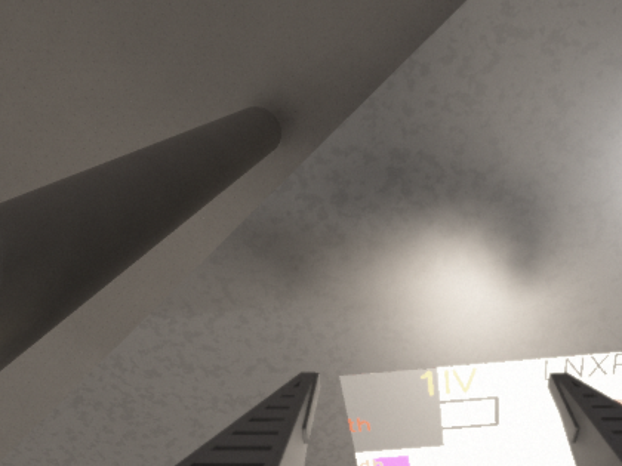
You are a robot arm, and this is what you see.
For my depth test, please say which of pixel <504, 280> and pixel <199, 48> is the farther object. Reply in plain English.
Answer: Pixel <199, 48>, I'd say.
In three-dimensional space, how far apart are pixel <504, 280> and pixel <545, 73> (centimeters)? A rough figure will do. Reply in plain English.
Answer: I get 7 centimetres.
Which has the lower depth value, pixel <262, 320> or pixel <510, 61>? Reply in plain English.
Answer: Pixel <510, 61> is nearer the lens.
